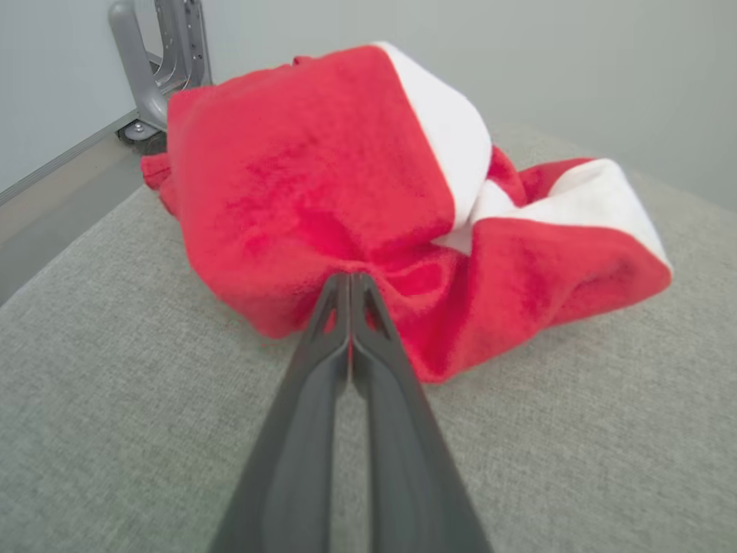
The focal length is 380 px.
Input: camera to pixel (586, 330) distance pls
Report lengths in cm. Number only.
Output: 15.7
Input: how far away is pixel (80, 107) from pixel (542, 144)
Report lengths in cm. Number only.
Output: 57.6
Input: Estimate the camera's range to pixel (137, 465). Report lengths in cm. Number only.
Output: 10.4
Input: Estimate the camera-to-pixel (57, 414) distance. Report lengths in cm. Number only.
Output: 10.7
